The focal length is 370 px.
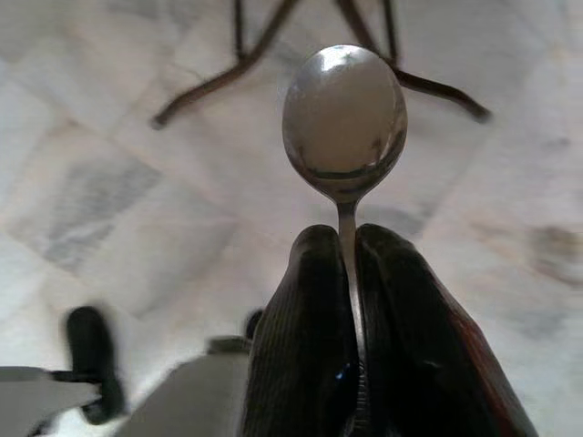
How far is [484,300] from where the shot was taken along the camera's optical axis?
62.5cm

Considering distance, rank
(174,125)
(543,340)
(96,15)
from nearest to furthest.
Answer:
(543,340), (174,125), (96,15)

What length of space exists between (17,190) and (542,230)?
97.9 centimetres

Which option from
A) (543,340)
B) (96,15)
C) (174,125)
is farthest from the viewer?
(96,15)

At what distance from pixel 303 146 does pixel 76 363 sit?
2.137ft

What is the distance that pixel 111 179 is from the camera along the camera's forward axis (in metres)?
0.700

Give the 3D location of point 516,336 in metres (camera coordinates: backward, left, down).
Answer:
(-0.612, -0.374, 0.205)

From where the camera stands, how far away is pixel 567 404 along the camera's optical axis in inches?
23.23

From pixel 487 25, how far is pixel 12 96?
3.663 ft

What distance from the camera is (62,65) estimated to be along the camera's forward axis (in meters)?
0.844

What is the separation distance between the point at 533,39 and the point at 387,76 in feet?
3.306

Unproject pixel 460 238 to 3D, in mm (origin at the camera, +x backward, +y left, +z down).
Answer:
(-647, -297, 44)

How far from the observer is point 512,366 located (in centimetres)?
60.3

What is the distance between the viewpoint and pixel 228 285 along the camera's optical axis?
2.124 ft

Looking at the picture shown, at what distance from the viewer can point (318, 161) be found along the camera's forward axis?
11.3 cm

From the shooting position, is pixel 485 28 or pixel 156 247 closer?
pixel 156 247

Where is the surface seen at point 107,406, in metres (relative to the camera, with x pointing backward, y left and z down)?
(-0.588, 0.298, 0.310)

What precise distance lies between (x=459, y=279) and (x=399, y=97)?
23.64 inches

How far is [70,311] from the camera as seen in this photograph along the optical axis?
63.3 cm

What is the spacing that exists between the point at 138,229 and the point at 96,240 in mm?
82

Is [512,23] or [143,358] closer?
[143,358]

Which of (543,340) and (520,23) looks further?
(520,23)

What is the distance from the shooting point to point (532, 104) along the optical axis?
2.663 feet
